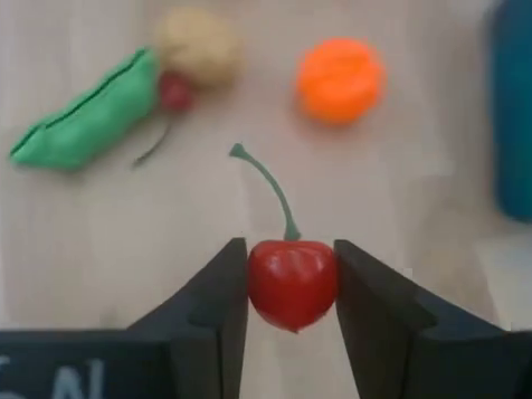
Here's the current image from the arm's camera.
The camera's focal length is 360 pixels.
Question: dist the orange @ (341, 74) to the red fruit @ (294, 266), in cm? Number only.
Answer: 15.3

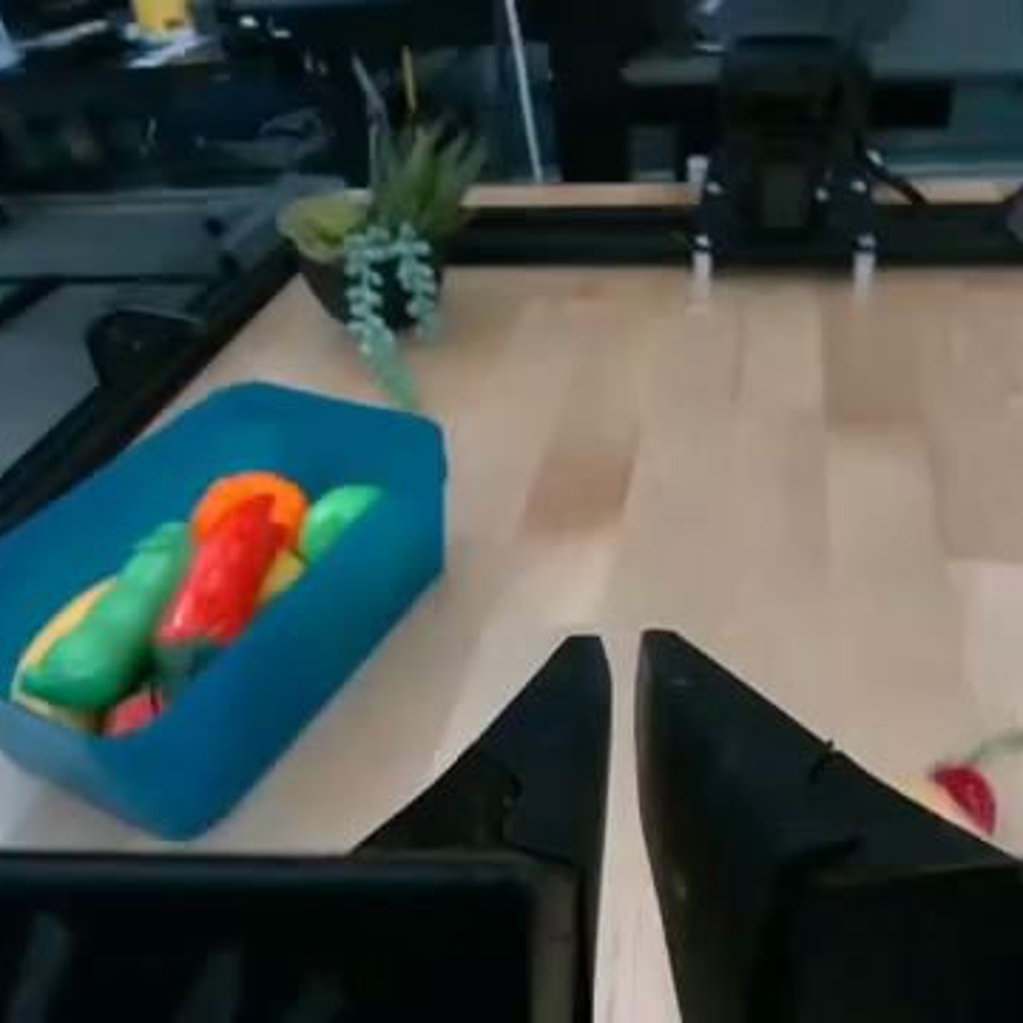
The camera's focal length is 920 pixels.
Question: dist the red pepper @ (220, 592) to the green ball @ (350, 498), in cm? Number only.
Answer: 7.7

